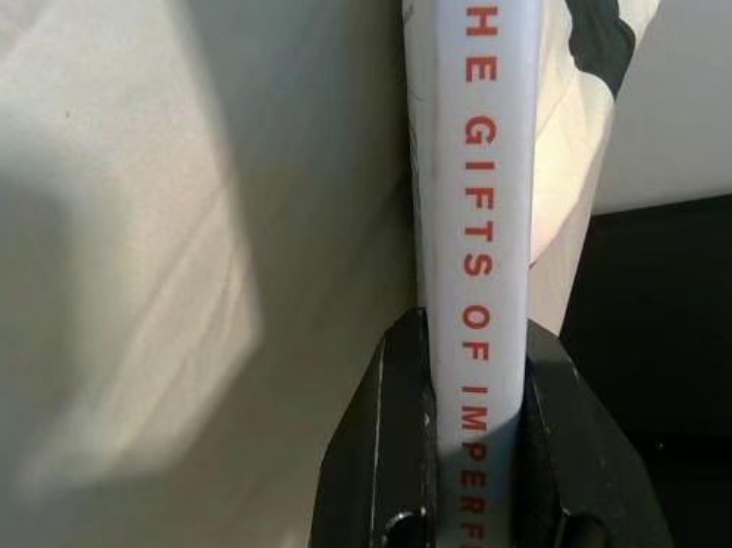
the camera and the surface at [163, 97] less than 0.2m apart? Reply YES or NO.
YES
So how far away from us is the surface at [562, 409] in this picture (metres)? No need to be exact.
0.07
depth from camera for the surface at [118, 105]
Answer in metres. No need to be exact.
0.08
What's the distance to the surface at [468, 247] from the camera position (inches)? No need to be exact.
3
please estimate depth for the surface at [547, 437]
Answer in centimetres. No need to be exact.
7
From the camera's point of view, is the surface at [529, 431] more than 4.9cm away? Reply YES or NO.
YES
